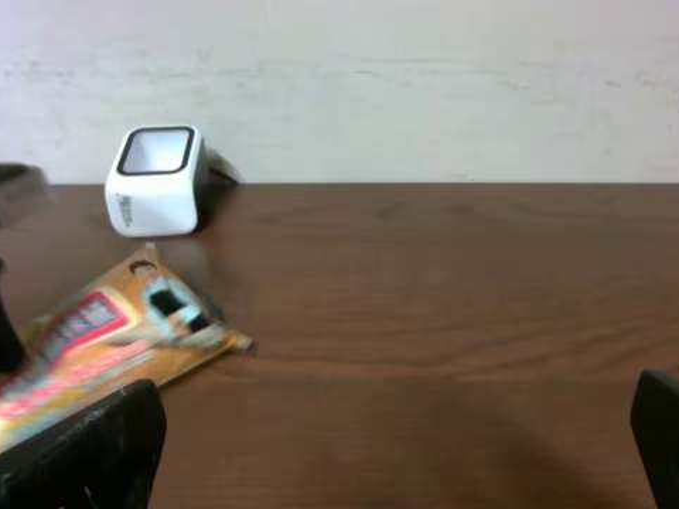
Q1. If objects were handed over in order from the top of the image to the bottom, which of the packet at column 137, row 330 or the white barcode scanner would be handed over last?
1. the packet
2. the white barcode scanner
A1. 1.

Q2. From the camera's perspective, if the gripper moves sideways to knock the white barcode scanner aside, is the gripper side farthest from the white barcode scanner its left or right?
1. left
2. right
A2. 2.

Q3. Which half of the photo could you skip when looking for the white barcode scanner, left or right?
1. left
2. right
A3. 2.

